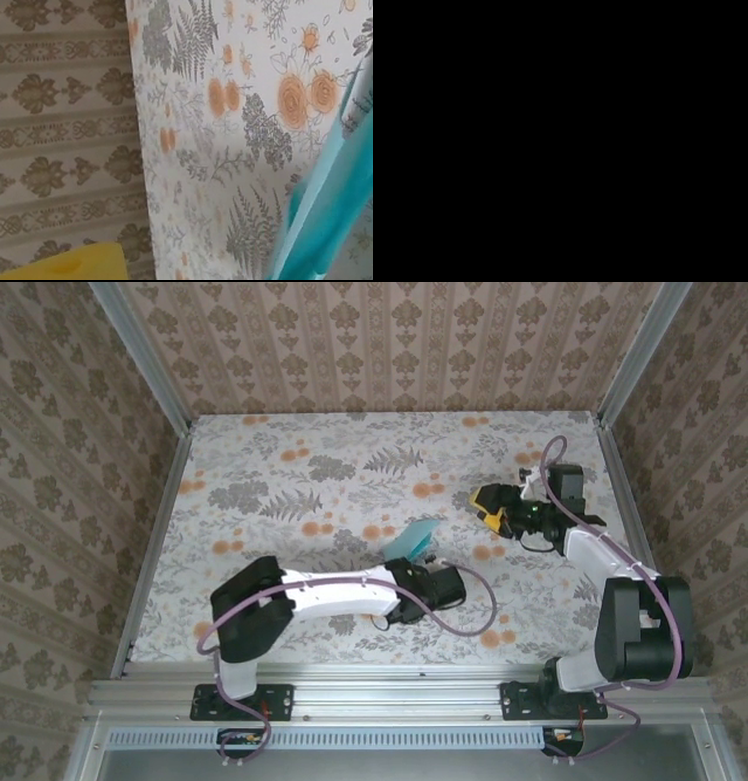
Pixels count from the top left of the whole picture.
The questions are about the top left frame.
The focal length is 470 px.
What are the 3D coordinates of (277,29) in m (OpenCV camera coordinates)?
(0.069, -0.085, 0.351)

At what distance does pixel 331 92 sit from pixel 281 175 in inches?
3.97

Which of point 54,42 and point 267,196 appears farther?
point 54,42

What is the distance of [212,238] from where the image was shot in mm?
557

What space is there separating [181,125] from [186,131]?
0.65 inches

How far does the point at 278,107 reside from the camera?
369 millimetres

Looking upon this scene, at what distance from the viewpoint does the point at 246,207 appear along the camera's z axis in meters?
0.45

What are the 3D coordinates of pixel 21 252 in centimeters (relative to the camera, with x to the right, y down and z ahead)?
(-26.6, 18.1, 83.6)

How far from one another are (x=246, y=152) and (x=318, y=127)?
12.3 centimetres

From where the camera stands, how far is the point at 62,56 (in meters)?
0.85

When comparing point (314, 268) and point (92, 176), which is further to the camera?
point (92, 176)

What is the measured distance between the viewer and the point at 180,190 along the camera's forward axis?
25.42 inches

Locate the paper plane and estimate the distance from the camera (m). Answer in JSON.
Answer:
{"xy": [342, 197], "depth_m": 0.246}

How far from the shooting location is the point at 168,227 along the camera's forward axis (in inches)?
28.75

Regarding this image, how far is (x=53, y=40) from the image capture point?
0.84 meters

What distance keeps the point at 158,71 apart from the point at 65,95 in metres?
0.25

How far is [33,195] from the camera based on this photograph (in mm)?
838

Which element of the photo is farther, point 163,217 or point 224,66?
point 163,217
